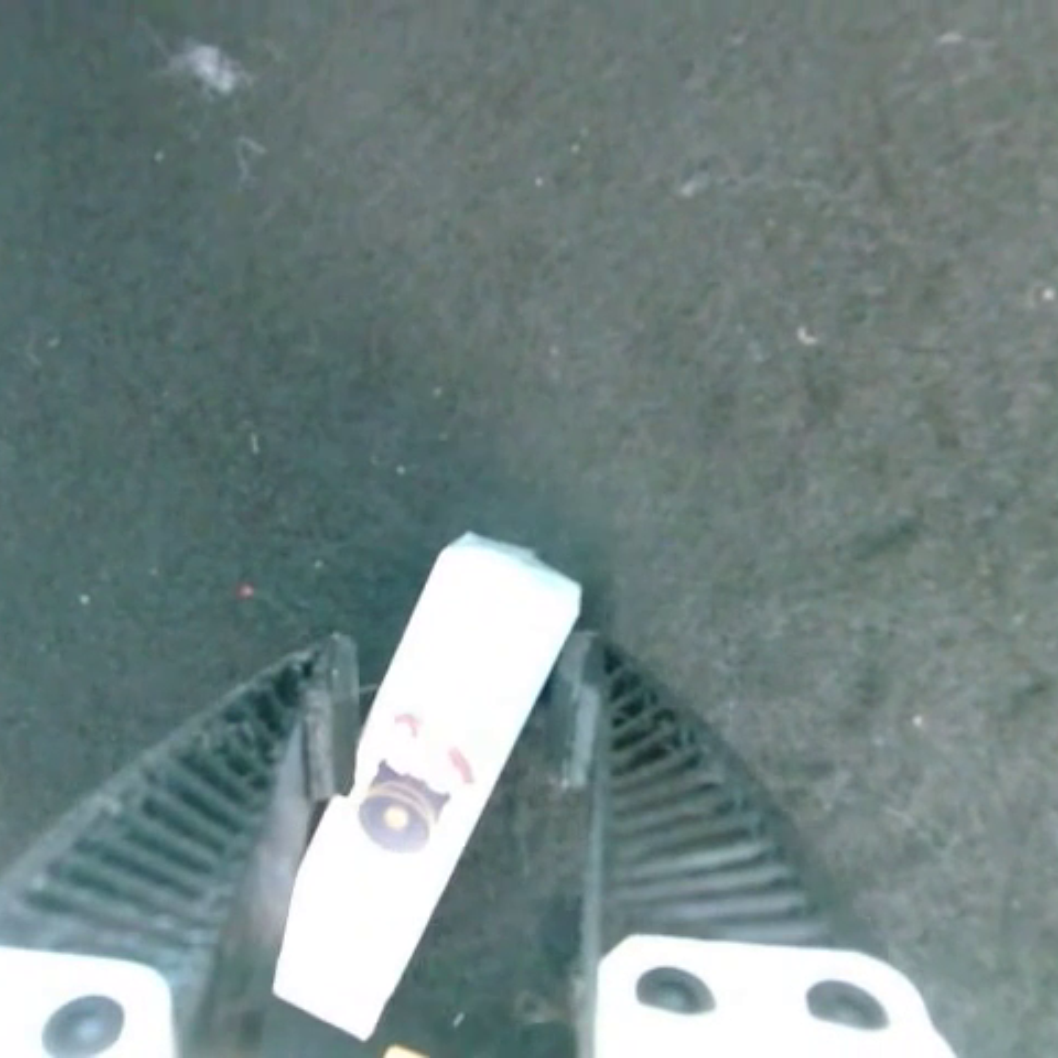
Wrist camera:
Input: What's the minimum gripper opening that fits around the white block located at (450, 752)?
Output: 1.7 centimetres
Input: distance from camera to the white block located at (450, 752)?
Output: 12.3 centimetres
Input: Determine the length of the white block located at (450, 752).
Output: 6.9 centimetres
